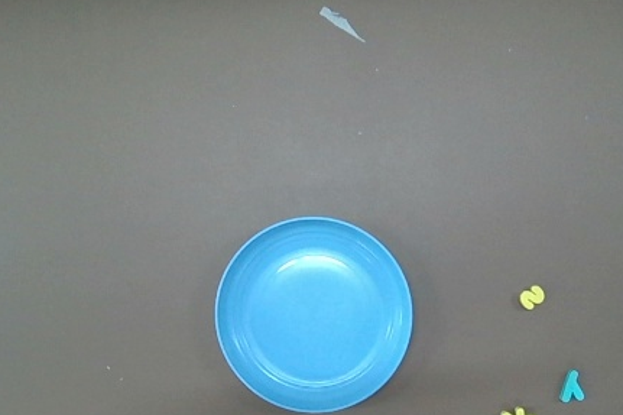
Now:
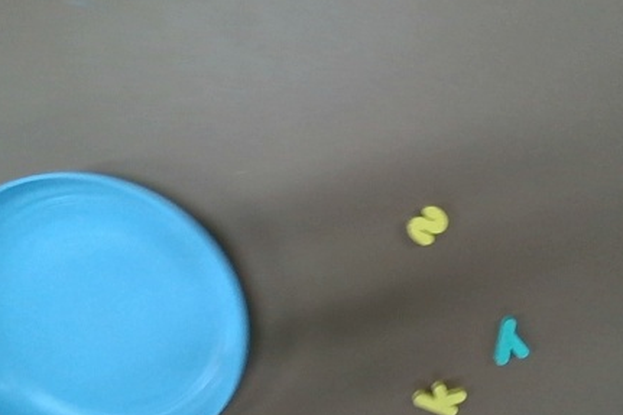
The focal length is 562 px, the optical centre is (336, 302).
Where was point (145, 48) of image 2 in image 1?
[390, 162]
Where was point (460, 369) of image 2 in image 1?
[536, 399]
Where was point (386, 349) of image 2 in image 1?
[490, 374]
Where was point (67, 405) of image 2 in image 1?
[275, 366]
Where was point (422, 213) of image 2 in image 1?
[530, 289]
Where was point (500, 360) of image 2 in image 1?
[564, 399]
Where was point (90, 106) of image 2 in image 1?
[349, 186]
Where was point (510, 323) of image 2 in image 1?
[574, 373]
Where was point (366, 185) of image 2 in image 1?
[499, 265]
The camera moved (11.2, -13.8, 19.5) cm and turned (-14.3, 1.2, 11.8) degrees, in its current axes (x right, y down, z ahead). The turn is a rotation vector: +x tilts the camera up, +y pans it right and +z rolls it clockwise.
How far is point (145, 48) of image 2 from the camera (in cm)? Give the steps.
Same point in image 1: (390, 162)
Lens distortion: small
Without the rotation = (390, 162) rotated by (14.3, -1.2, -11.8) degrees = (335, -7)
Disparity in x = 335 - 145 = 190 px
Pixels from centre = 335 - 336 = -1 px
Depth = (focal length · move right - pixels from centre · move ahead) / disparity = (562 · 11.2 - (-1) · 19.5) / 190 = (6294.4 - (-19.5)) / 190 = 6313.9 / 190 = 33.2 cm
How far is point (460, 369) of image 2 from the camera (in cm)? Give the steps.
Same point in image 1: (536, 399)
Lens distortion: small
Without the rotation = (536, 399) rotated by (14.3, -1.2, -11.8) degrees = (523, 217)
Disparity in y = 217 - 369 = -152 px
Pixels from centre = 217 - 302 = -85 px
Depth = (focal length · move down - pixels from centre · move ahead) / disparity = (562 · (-13.8) - (-85) · 19.5) / (-152) = (-7755.6 - (-1657.5)) / (-152) = -6098.1 / (-152) = 40.1 cm
